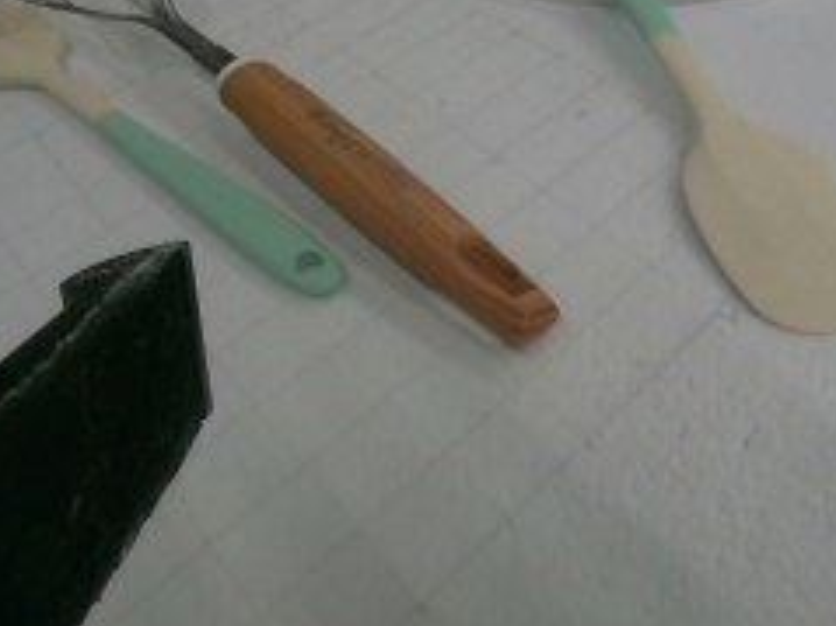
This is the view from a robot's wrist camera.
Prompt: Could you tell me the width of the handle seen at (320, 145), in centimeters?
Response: 1.9 centimeters.

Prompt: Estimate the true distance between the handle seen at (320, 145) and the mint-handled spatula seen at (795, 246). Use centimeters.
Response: 12.6 centimeters.

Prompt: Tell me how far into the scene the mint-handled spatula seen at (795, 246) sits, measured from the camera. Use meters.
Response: 0.193 meters.

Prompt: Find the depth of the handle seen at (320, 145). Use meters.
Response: 0.202 meters.

